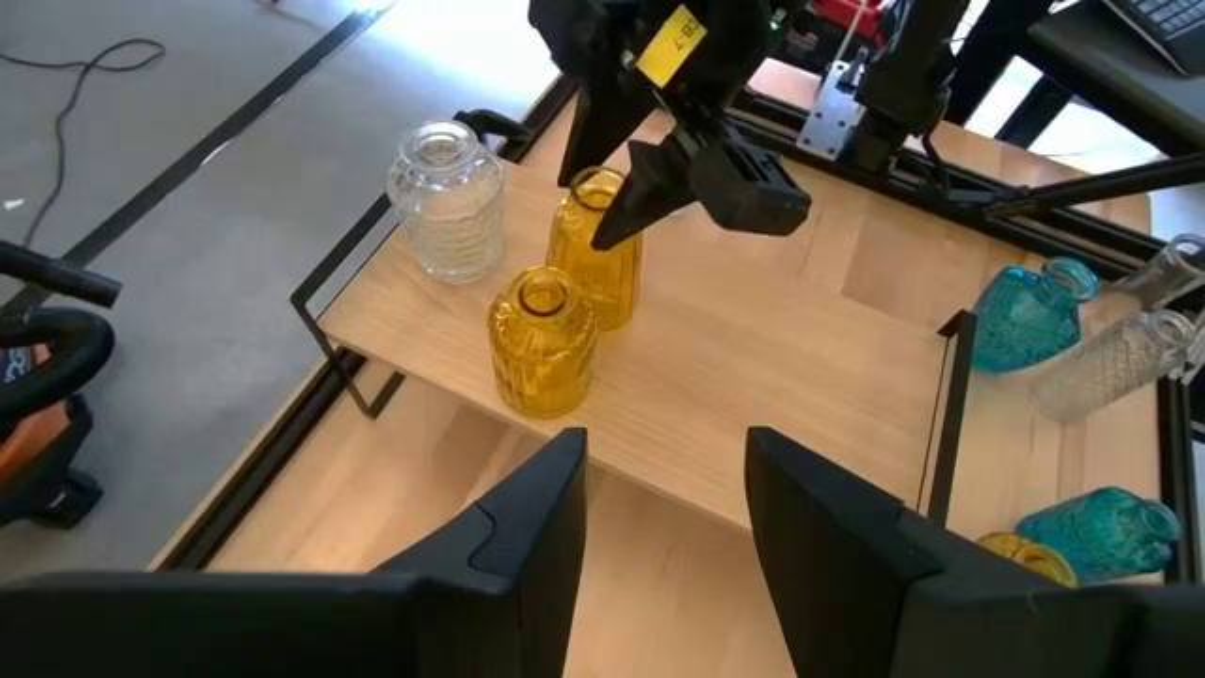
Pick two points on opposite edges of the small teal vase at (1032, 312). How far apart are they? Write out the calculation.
Real size ≈ 8.5 cm
Opposite edges: (1024, 270), (1043, 360)
Size in the image = √((1043 - 1024)² + (360 - 270)²) = 92 px
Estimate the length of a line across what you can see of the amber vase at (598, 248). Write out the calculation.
Real size ≈ 5.6 cm
Opposite edges: (549, 245), (641, 252)
Size in the image = √((641 - 549)² + (252 - 245)²) = 92 px
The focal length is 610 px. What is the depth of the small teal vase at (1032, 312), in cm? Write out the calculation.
Depth = focal length × real size / size in the image = 610 × 8.5 / 92 = 56.4 cm
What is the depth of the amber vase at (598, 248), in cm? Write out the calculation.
Depth = focal length × real size / size in the image = 610 × 5.6 / 92 = 37.1 cm
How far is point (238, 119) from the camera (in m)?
1.827
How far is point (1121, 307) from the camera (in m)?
0.668
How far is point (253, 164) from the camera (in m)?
1.743
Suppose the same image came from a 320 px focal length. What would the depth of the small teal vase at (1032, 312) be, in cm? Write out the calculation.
Depth = focal length × real size / size in the image = 320 × 8.5 / 92 = 29.6 cm
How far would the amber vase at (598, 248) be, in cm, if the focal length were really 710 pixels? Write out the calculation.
Depth = focal length × real size / size in the image = 710 × 5.6 / 92 = 43.2 cm
